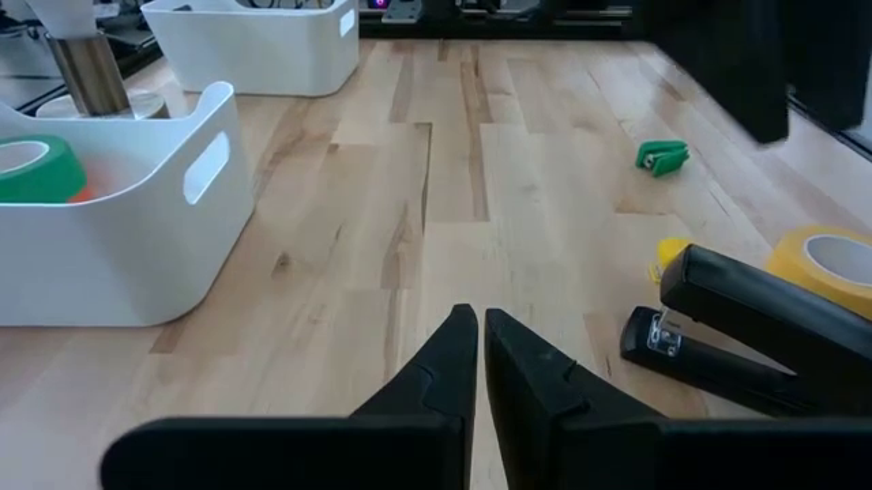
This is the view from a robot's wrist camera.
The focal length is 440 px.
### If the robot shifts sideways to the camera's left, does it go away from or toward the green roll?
toward

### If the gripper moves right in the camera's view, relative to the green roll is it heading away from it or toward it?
away from it

